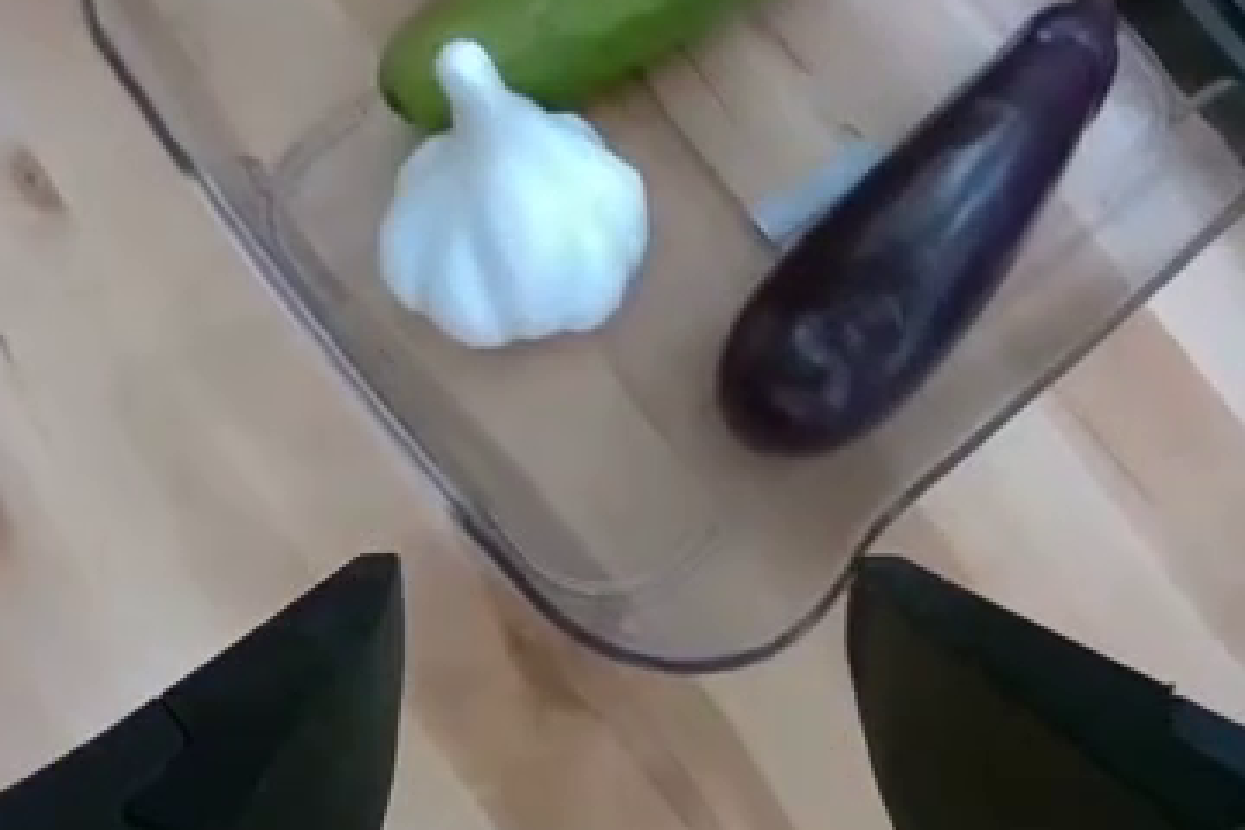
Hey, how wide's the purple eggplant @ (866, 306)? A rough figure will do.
4 centimeters.
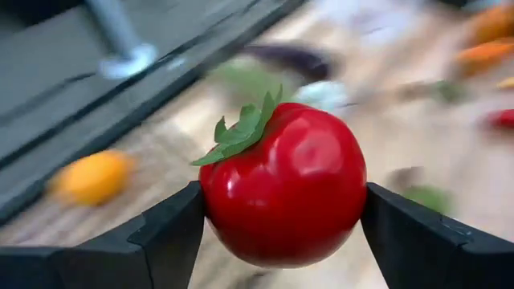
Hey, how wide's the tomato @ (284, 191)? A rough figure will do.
6 centimeters.
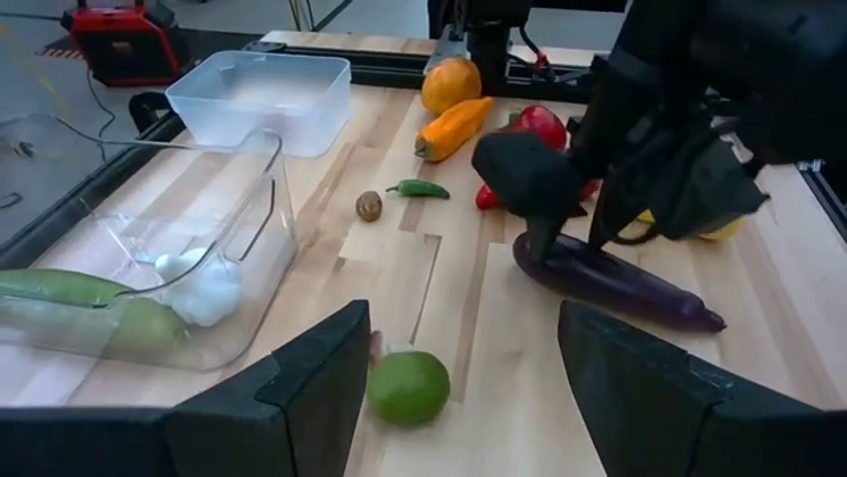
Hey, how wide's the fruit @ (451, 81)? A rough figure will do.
5 centimeters.
